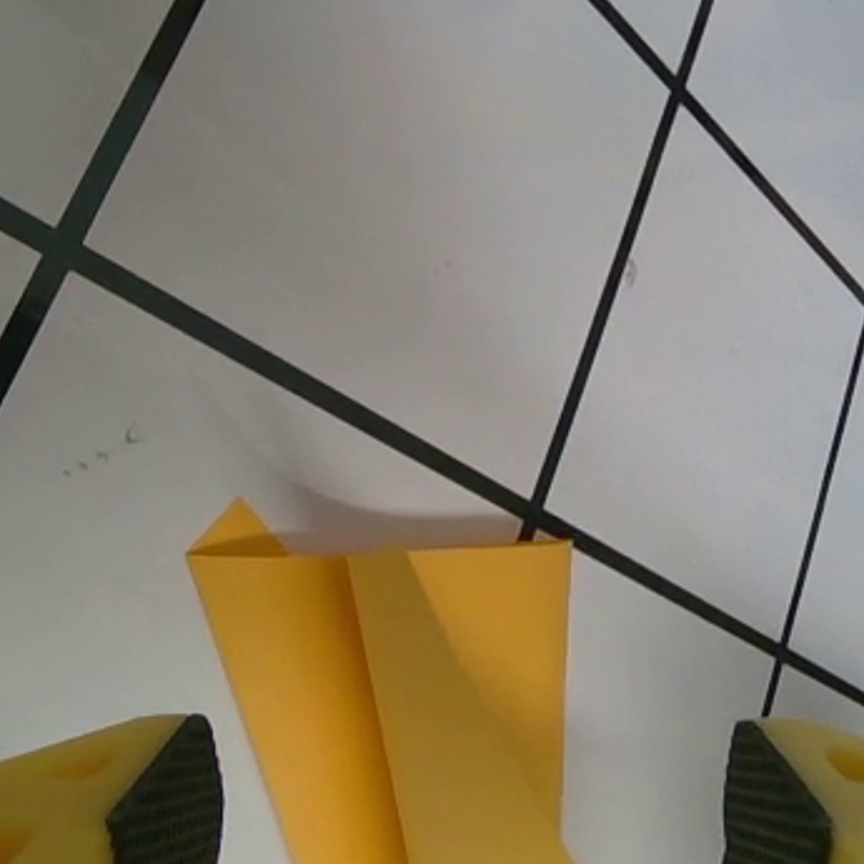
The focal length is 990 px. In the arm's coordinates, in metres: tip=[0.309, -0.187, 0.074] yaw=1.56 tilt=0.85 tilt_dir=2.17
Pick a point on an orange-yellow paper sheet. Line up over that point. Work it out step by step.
Orange-yellow paper sheet: at (394, 677)
Spot straight below the gripper: (158, 633)
Error right in the picture: about 0.030 m
Error up in the picture: about -0.009 m
Picture right, in the arm's axes = (cos(yaw), sin(yaw)) = (cos(1.56), sin(1.56)) = (0.011, 1.000)
Picture up, in the arm's axes = (-sin(yaw), cos(yaw)) = (-1.000, 0.011)
Move = error right * picture right + error up * picture up = 0.030 * (0.011, 1.000) + (-0.009) * (-1.000, 0.011) = (0.009, 0.030) m
Target = tip + move = (0.309, -0.187) + (0.009, 0.030) = (0.318, -0.157) m
Length of the move = sqrt(0.009^2 + 0.030^2) = 0.031 m
Lined up to begin with (within 0.02 m)? 0.031 >= 0.02, so no
